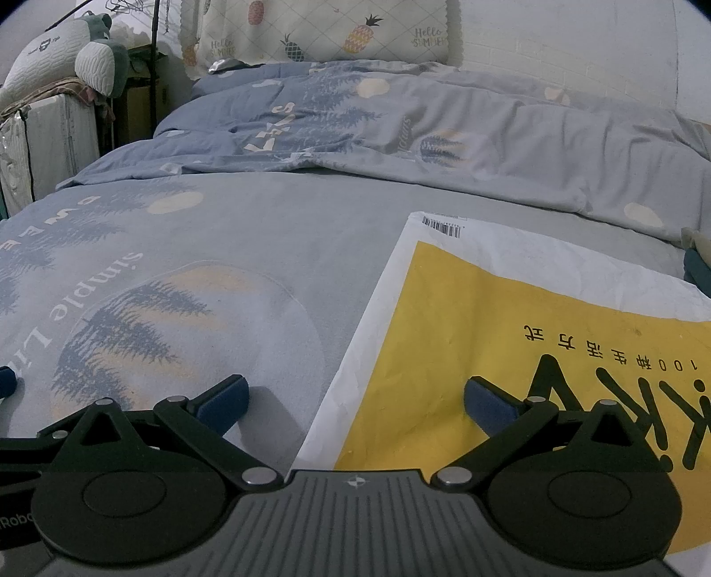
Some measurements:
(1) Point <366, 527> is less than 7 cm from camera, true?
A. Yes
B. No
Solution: A.
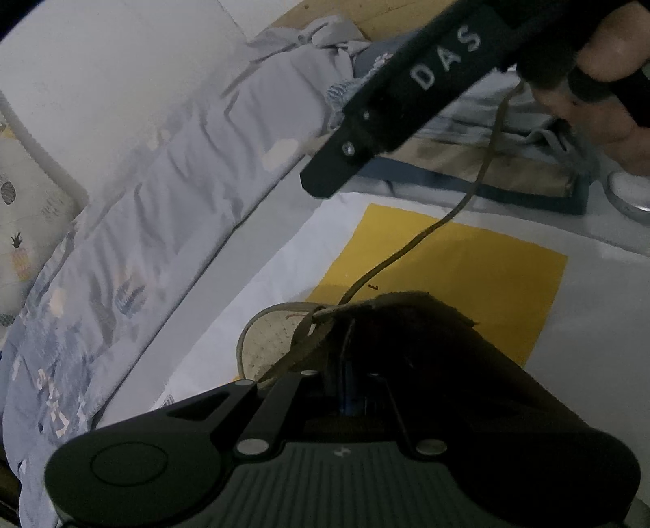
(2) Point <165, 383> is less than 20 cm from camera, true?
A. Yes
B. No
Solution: B.
